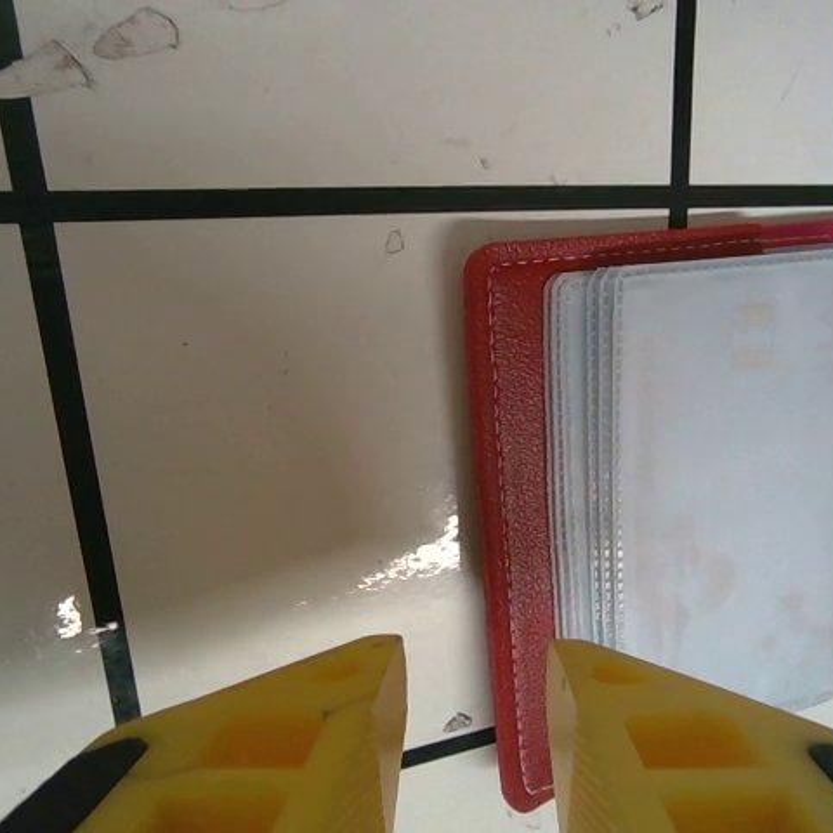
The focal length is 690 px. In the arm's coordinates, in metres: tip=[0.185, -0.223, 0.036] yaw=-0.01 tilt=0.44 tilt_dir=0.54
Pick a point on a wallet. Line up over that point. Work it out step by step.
Wallet: at (504, 523)
Spot straight below the gripper: (414, 581)
Gap right in the picture ≈ 0.014 m
Gap up in the picture ≈ 0.011 m
Picture right, in the arm's axes = (cos(yaw), sin(yaw)) = (cos(-0.01), sin(-0.01)) = (1.000, -0.010)
Picture up, in the arm's axes = (-sin(yaw), cos(yaw)) = (0.010, 1.000)
Move = gap right · picture right + gap up · picture up = 0.014 · (1.000, -0.010) + 0.011 · (0.010, 1.000) = (0.014, 0.011) m
Goal = tip + move = (0.185, -0.223) + (0.014, 0.011) = (0.199, -0.212) m
Length of the move = √(0.014² + 0.011²) = 0.018 m
Lined up before moving (within 0.02 m)? 0.018 < 0.02, so yes
